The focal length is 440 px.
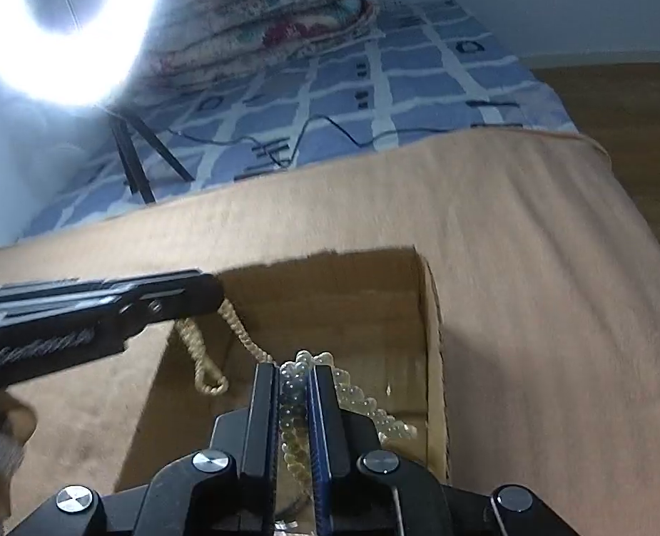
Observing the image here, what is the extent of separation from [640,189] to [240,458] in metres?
1.093

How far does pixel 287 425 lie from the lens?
0.120 m

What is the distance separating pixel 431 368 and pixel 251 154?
1.643 feet

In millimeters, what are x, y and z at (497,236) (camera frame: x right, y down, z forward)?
(148, -27, 366)

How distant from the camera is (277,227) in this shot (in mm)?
462

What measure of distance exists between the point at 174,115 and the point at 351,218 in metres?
0.714

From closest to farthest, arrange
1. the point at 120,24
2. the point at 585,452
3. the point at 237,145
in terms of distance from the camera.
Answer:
the point at 585,452 → the point at 120,24 → the point at 237,145

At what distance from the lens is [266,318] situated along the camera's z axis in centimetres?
34.6

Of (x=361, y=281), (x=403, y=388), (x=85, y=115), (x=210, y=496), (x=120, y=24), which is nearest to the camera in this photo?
(x=210, y=496)

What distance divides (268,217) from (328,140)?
0.650ft

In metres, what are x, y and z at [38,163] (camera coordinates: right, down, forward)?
(-0.657, -0.239, 0.817)

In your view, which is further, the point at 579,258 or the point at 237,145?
the point at 237,145

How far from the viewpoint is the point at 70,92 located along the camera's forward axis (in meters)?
0.499

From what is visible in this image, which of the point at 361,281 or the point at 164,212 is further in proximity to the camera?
the point at 164,212

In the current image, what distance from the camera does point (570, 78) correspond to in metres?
1.301

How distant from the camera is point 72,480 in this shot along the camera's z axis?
0.282 meters

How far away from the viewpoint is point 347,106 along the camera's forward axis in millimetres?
706

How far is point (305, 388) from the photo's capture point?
0.399ft

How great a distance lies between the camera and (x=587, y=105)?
3.765ft

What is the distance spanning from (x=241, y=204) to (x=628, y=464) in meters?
0.464

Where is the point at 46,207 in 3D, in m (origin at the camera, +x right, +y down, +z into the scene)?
(-0.616, -0.133, 0.807)

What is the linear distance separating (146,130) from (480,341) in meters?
0.538

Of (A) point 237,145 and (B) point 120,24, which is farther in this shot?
(A) point 237,145
